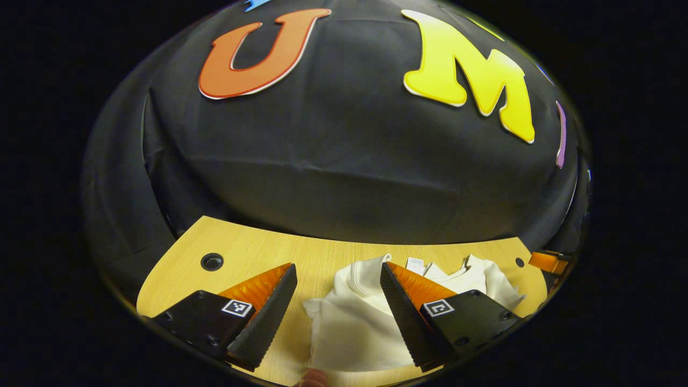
* **lens-to-pixel x=332, y=323 distance:** 19 centimeters.
* **depth separation pixel x=385, y=136 to pixel x=279, y=212:** 10 centimeters.
* **depth diff pixel x=431, y=250 - pixel x=330, y=90:** 16 centimeters.
* **farther of pixel x=460, y=280 and pixel x=416, y=102:** Pixel x=460, y=280.
* **true distance pixel x=330, y=90 to pixel x=431, y=250:** 46 centimeters.
